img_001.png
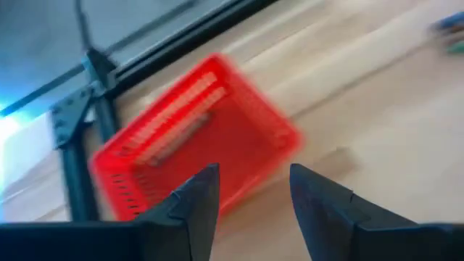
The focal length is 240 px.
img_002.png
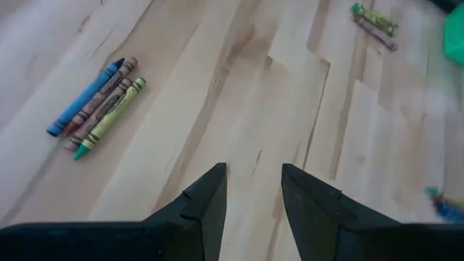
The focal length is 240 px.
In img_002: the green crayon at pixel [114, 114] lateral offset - Left: 11.7 cm
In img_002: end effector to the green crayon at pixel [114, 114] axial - 10.4 cm
